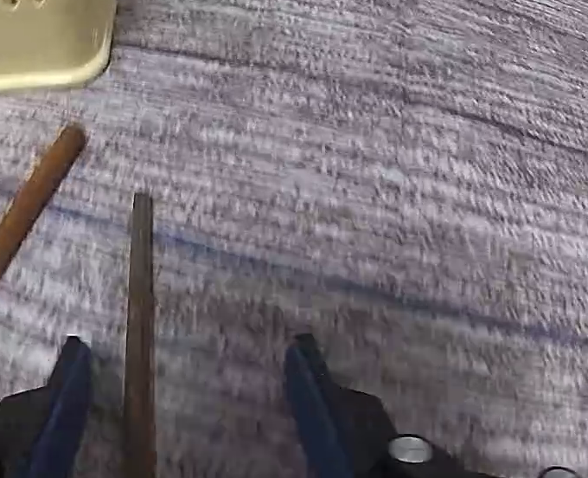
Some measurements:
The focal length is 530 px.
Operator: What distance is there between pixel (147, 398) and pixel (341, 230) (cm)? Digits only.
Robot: 7
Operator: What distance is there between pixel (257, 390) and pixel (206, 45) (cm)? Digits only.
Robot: 13
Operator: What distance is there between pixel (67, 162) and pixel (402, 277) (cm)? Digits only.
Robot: 11
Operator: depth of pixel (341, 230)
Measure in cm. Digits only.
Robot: 15
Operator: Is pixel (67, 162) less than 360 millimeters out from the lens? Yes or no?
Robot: Yes
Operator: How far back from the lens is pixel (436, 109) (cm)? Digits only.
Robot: 18
